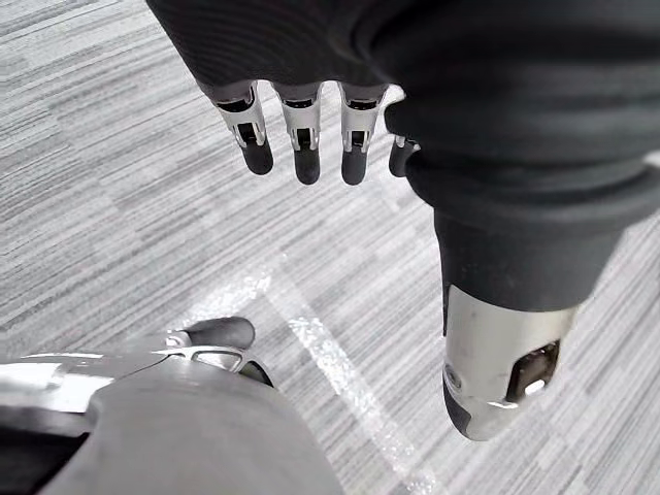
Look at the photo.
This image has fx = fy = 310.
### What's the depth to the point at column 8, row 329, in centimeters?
About 45.1 cm.

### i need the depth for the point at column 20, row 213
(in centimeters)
48.2 cm from the camera.

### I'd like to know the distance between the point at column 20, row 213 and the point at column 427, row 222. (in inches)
Straight line: 28.3 in.

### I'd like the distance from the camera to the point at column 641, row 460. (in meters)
It's 0.754 m away.

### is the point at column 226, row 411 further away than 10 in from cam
no

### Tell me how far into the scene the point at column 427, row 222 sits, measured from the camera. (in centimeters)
It's roughly 68.0 cm from the lens.

